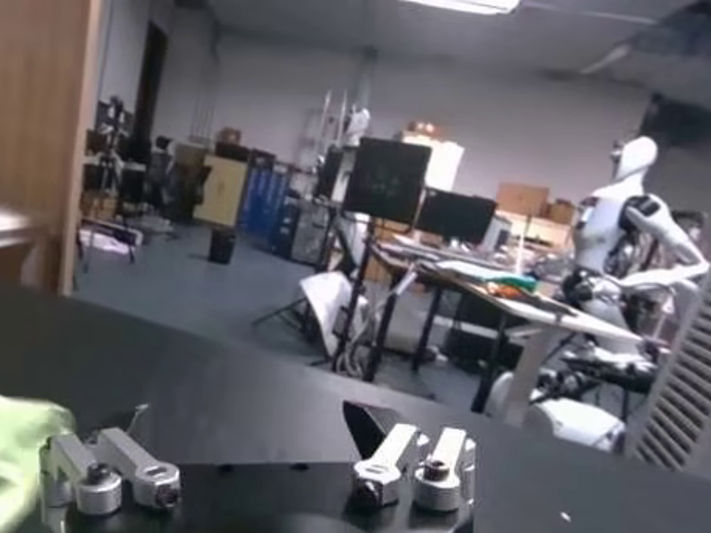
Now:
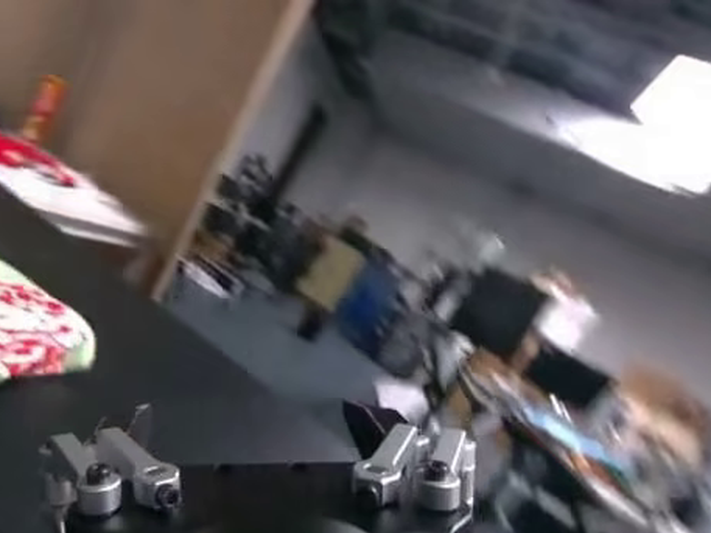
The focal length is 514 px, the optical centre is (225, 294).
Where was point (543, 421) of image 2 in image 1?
[452, 264]
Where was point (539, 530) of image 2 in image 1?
[472, 356]
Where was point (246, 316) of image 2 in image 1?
[155, 262]
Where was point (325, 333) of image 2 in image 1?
[235, 251]
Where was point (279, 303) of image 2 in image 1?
[183, 238]
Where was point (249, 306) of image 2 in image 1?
[155, 252]
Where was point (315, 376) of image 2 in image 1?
[242, 295]
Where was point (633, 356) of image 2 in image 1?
[502, 176]
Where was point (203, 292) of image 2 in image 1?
[106, 255]
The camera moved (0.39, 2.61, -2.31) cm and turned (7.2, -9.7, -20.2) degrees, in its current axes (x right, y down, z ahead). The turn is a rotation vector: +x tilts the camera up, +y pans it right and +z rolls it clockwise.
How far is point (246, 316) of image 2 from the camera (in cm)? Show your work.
Match in image 1: (155, 262)
Lens distortion: small
With the camera's turn undone = (155, 262) rotated by (-7.2, 9.7, 20.2) degrees = (245, 319)
Shift in y = 319 − 316 = 3 px, too small to triangulate
Estimated depth ≈ 474.4 cm
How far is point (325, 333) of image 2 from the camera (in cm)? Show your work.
Match in image 1: (235, 251)
Lens distortion: small
With the camera's turn undone = (235, 251) rotated by (-7.2, 9.7, 20.2) degrees = (325, 336)
Shift in y = 336 − 333 = 3 px, too small to triangulate
Estimated depth ≈ 622.6 cm
